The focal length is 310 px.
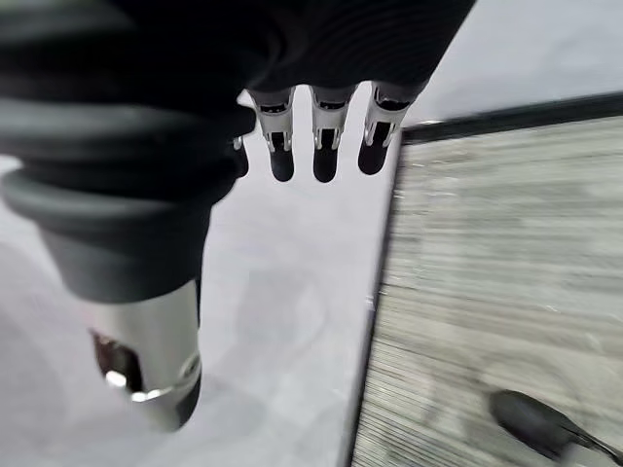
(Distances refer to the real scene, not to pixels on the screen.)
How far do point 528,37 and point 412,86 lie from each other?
1.980ft

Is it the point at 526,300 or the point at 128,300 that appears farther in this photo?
the point at 526,300

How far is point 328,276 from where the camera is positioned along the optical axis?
53.9 centimetres

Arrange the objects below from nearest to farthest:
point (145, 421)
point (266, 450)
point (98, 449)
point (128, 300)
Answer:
point (128, 300) → point (98, 449) → point (145, 421) → point (266, 450)

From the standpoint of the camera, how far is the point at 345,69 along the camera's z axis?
85 mm

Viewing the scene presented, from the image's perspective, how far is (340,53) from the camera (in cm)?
7.9

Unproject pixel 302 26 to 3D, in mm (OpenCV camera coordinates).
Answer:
(1, -47, 65)

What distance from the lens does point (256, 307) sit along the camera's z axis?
41.1 centimetres

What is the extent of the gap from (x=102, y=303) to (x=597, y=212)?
2.661 ft

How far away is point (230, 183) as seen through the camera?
72 mm

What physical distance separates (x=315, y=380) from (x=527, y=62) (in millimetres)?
670

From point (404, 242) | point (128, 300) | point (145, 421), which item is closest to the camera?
point (128, 300)

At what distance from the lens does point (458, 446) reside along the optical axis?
0.580 m

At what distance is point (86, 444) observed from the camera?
26.8cm

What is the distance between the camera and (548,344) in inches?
21.91

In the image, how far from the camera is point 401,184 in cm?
75.0

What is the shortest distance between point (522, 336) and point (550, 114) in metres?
0.449

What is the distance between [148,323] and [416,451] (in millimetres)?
726

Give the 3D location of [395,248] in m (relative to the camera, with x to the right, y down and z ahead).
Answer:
(0.242, 0.000, 0.753)

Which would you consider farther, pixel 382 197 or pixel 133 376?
pixel 382 197

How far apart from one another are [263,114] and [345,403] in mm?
607

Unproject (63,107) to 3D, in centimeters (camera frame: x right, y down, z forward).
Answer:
(-3.5, -2.1, 4.6)

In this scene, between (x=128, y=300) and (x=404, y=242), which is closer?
(x=128, y=300)
